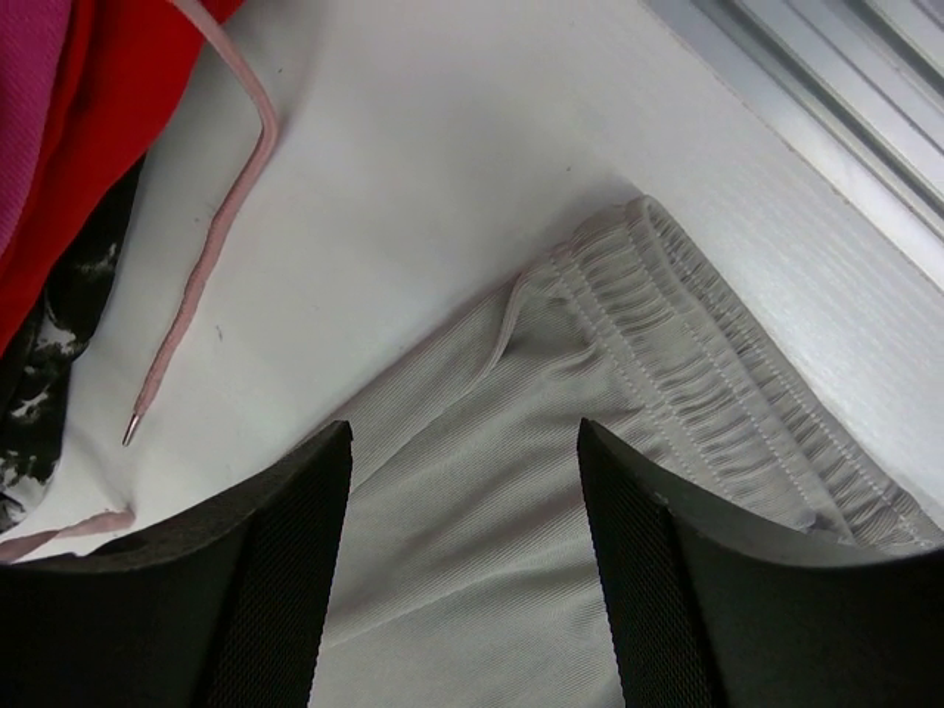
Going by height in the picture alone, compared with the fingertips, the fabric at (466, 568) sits lower.
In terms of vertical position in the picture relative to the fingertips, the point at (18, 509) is further down.
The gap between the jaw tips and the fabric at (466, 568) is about 0.094 meters.
